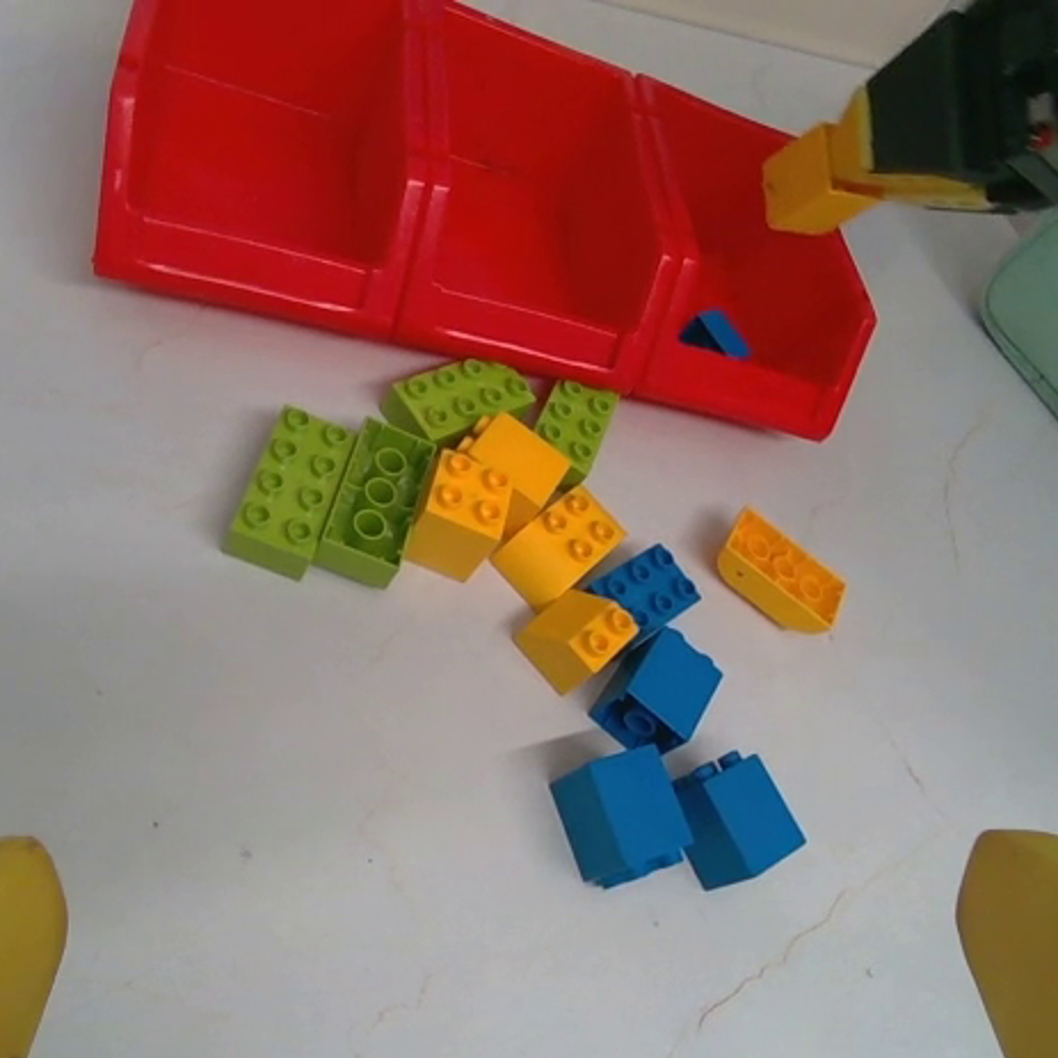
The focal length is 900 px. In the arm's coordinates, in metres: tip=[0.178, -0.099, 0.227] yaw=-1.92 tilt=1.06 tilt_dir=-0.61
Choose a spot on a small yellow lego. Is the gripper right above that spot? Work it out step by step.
Small yellow lego: at (768, 570)
Where the gripper would land: (207, 1022)
Error right in the image ≈ 0.222 m
Error up in the image ≈ 0.193 m
Image right, in the arm's axes = (cos(yaw), sin(yaw)) = (cos(-1.92), sin(-1.92)) = (-0.342, -0.940)
Image up, in the arm's axes = (-sin(yaw), cos(yaw)) = (0.940, -0.342)
Move = error right × image right + error up × image up = 0.222 × (-0.342, -0.940) + 0.193 × (0.940, -0.342) = (0.105, -0.275) m
Goal = tip + move = (0.178, -0.099) + (0.105, -0.275) = (0.283, -0.374) m
Length of the move = √(0.105² + (-0.275)²) = 0.294 m
Lined up (within 0.02 m)? 0.294 ≥ 0.02, so no
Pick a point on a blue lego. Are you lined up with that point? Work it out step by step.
Blue lego: at (620, 812)
Where the gripper would land: (207, 1022)
Error right in the image ≈ 0.127 m
Error up in the image ≈ 0.067 m
Image right, in the arm's axes = (cos(yaw), sin(yaw)) = (cos(-1.92), sin(-1.92)) = (-0.342, -0.940)
Image up, in the arm's axes = (-sin(yaw), cos(yaw)) = (0.940, -0.342)
Move = error right × image right + error up × image up = 0.127 × (-0.342, -0.940) + 0.067 × (0.940, -0.342) = (0.020, -0.142) m
Goal = tip + move = (0.178, -0.099) + (0.020, -0.142) = (0.198, -0.241) m
Length of the move = √(0.020² + (-0.142)²) = 0.143 m
Lined up (within 0.02 m)? 0.143 ≥ 0.02, so no
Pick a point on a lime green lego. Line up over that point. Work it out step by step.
Lime green lego: at (275, 531)
Where the gripper would land: (207, 1022)
Error right in the image ≈ -0.004 m
Error up in the image ≈ 0.157 m
Image right, in the arm's axes = (cos(yaw), sin(yaw)) = (cos(-1.92), sin(-1.92)) = (-0.342, -0.940)
Image up, in the arm's axes = (-sin(yaw), cos(yaw)) = (0.940, -0.342)
Move = error right × image right + error up × image up = -0.004 × (-0.342, -0.940) + 0.157 × (0.940, -0.342) = (0.149, -0.050) m
Goal = tip + move = (0.178, -0.099) + (0.149, -0.050) = (0.327, -0.149) m
Length of the move = √(0.149² + (-0.050)²) = 0.157 m
Lined up before the move (within 0.02 m)? 0.157 ≥ 0.02, so no
